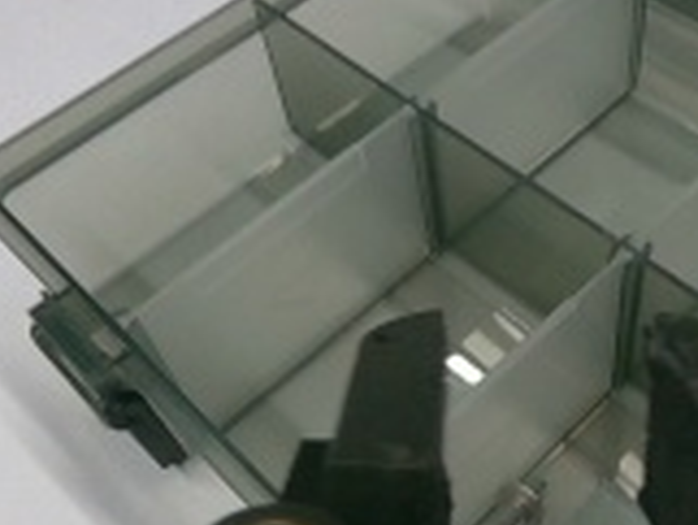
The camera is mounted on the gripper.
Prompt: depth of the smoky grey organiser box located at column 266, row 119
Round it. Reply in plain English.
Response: The smoky grey organiser box located at column 266, row 119 lies at roughly 21 cm from the camera.

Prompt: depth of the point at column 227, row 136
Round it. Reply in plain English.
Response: The point at column 227, row 136 lies at roughly 21 cm from the camera.

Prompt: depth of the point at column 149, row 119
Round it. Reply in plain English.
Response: The point at column 149, row 119 lies at roughly 19 cm from the camera.

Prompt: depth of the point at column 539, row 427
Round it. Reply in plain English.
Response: The point at column 539, row 427 lies at roughly 15 cm from the camera.

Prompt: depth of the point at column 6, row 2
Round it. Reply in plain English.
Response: The point at column 6, row 2 lies at roughly 28 cm from the camera.

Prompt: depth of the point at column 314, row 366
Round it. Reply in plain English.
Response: The point at column 314, row 366 lies at roughly 19 cm from the camera.

